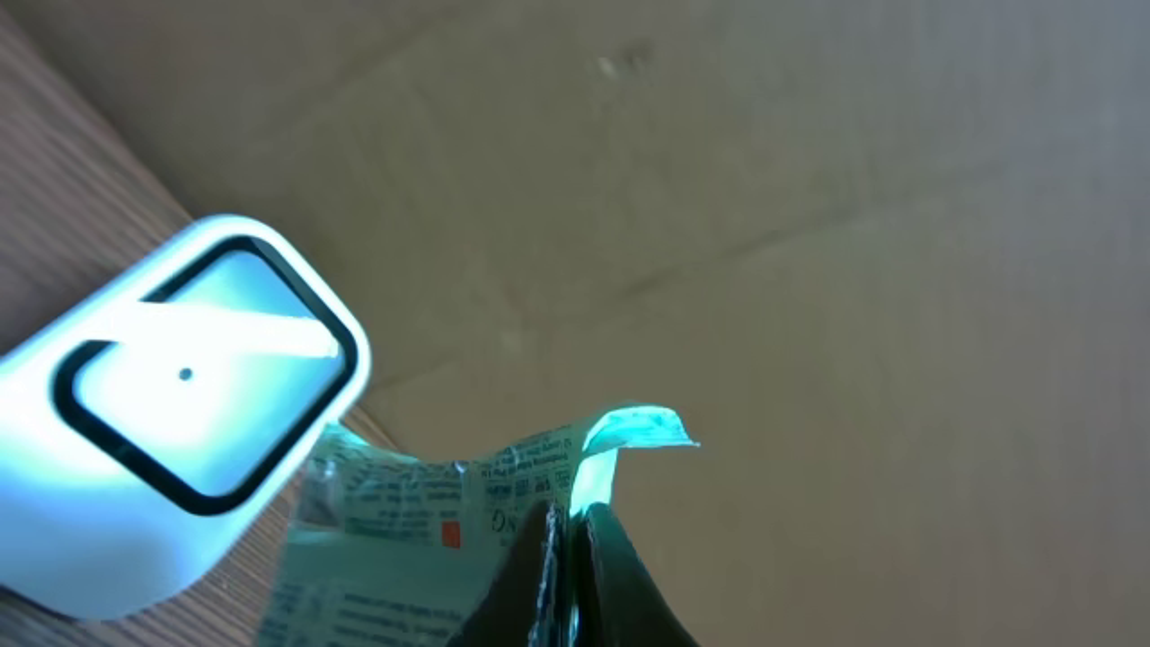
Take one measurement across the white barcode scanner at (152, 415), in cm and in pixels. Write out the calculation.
Physical span ≈ 9.3 cm
Edges: (75, 306), (238, 538)
Span in the image = √((238 - 75)² + (538 - 306)²) = 284 px
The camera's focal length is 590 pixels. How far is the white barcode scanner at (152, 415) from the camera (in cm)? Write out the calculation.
Distance from the camera = focal length · physical span / span in the image = 590 · 9.3 / 284 = 19.3 cm
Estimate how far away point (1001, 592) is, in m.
0.39
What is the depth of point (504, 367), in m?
0.35
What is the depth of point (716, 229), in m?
0.28
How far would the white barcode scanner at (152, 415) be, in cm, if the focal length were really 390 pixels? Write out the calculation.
Distance from the camera = focal length · physical span / span in the image = 390 · 9.3 / 284 = 12.8 cm
